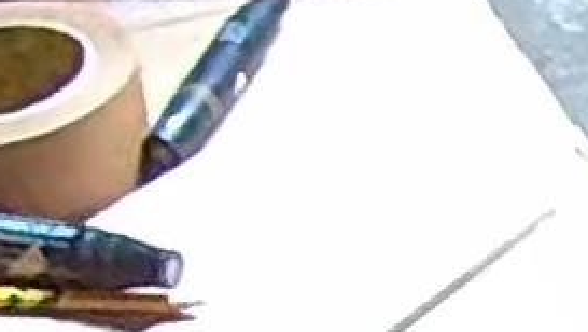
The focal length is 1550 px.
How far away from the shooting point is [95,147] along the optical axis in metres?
0.61

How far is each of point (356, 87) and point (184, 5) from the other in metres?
0.11

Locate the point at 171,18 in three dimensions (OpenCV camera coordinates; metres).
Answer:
(-0.061, -0.073, 0.769)

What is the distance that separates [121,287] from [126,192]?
0.07 meters

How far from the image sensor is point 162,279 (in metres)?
0.56

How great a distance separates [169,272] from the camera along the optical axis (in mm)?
564

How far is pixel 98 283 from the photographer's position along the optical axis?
57.1 cm

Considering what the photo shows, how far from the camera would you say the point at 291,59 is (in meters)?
0.72

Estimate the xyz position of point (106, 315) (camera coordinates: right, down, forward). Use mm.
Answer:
(-69, 55, 572)

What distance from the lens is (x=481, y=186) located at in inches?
25.31

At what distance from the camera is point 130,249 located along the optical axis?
0.57m

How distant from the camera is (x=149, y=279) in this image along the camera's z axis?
0.56 m

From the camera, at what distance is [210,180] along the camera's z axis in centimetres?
65.2

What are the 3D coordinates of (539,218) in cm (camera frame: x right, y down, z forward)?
(9.3, 2.0, 58.4)
